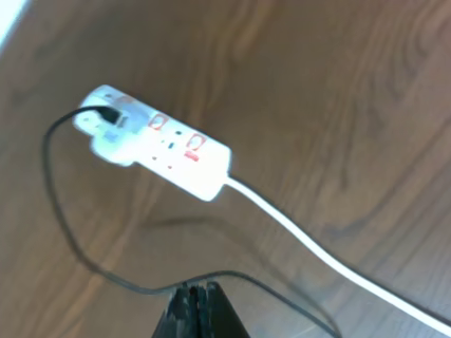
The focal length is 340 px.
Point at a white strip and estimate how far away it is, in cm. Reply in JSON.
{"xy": [353, 276], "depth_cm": 35.0}
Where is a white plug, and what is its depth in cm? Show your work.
Position in the image: (146, 138)
Edges: (142, 165), (166, 115)
Apparent span = sqrt((166 - 142)^2 + (165 - 115)^2) = 55 px
Real span ≈ 6.5 cm
Distance = focal length * real span / apparent span = 340 * 6.5 / 55 = 40.2 cm
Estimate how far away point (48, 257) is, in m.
0.453
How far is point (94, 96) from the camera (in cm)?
43.0
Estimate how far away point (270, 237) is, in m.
0.378
